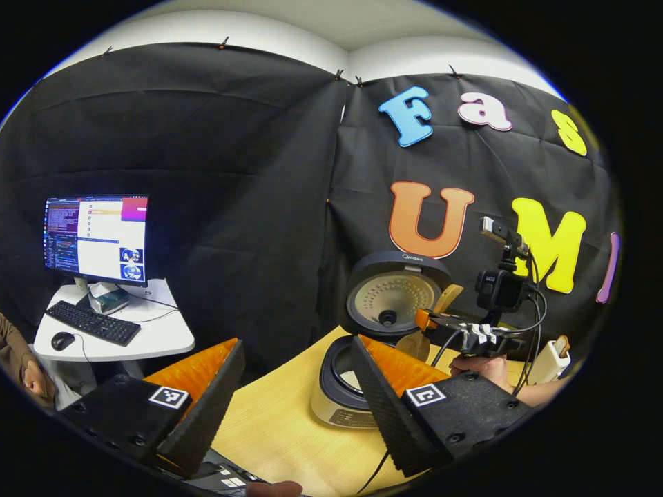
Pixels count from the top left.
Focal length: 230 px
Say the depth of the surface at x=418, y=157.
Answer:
75.3cm from the camera.
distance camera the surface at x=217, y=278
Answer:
The depth is 75.5cm.
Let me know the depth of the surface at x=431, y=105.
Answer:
About 65.8cm from the camera.
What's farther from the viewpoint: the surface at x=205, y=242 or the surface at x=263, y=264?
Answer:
The surface at x=263, y=264 is farther.
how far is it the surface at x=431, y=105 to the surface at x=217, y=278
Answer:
They're about 120.3cm apart.
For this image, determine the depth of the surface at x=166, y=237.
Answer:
Looks like 61.5cm.
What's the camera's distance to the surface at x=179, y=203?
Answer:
About 61.2cm from the camera.
